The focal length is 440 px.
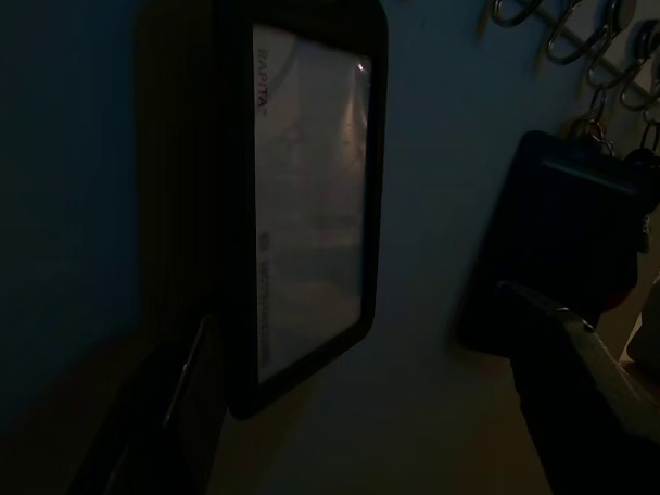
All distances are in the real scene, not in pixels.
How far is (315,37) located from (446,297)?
0.14 metres

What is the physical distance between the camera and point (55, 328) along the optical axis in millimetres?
94

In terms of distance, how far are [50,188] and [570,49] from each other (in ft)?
0.68

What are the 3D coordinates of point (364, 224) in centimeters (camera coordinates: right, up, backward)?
(1.0, 0.7, -12.6)

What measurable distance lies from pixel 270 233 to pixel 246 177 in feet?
0.05

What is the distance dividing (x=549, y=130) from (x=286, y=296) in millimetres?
174

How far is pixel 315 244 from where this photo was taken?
106mm

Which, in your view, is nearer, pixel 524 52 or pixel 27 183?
pixel 27 183

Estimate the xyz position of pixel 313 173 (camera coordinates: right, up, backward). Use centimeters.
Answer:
(-0.4, 1.8, -10.2)

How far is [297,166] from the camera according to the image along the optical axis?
95mm

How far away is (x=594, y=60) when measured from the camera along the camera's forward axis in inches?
8.05

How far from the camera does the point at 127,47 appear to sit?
8.5 cm

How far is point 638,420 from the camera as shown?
6.2 cm

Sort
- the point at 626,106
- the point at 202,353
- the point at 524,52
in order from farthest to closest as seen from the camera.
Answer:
the point at 626,106 > the point at 524,52 > the point at 202,353

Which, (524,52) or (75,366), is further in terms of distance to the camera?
(524,52)

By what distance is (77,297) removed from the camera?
95mm

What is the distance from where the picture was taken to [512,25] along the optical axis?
15.5cm

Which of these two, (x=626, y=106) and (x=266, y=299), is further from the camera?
(x=626, y=106)

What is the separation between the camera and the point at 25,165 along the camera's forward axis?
8.1cm

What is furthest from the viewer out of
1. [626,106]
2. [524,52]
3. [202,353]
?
[626,106]

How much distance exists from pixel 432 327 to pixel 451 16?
0.429ft

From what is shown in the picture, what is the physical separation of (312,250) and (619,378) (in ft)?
0.22

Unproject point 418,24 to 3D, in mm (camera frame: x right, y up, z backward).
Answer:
(26, 66, -127)
